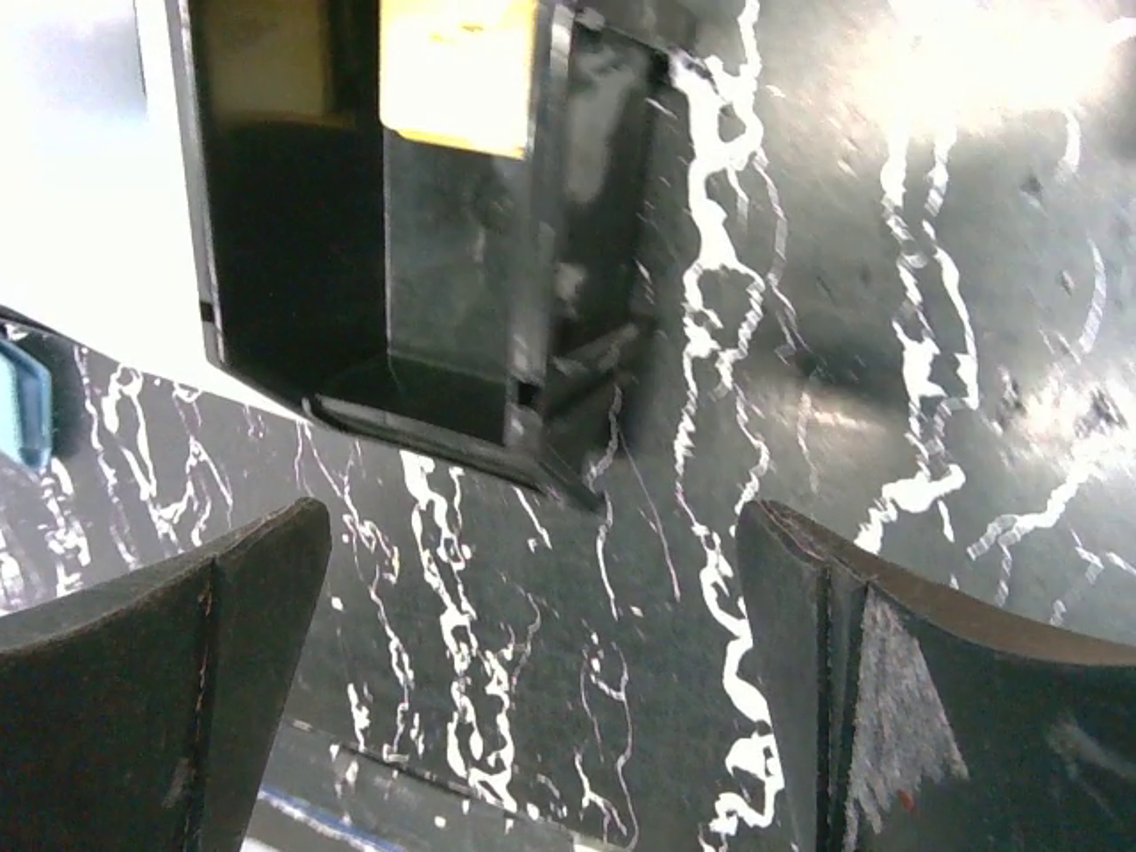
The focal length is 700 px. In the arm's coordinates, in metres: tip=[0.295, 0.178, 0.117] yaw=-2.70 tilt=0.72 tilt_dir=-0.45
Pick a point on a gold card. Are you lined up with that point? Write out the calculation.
Gold card: pixel (455, 57)
Where the gripper would land if lowered straight down: (686, 394)
Gap right in the image ~ -0.072 m
Gap up in the image ~ 0.104 m
Image right, in the arm's axes = (cos(yaw), sin(yaw)) = (cos(-2.70), sin(-2.70)) = (-0.904, -0.427)
Image up, in the arm's axes = (-sin(yaw), cos(yaw)) = (0.427, -0.904)
Move = gap right * image right + gap up * image up = -0.072 * (-0.904, -0.427) + 0.104 * (0.427, -0.904) = (0.109, -0.063) m
New position = tip + move = (0.295, 0.178) + (0.109, -0.063) = (0.404, 0.115) m
Distance to move = sqrt(0.109**2 + (-0.063)**2) = 0.126 m
Lined up (within 0.02 m)? 0.126 >= 0.02, so no
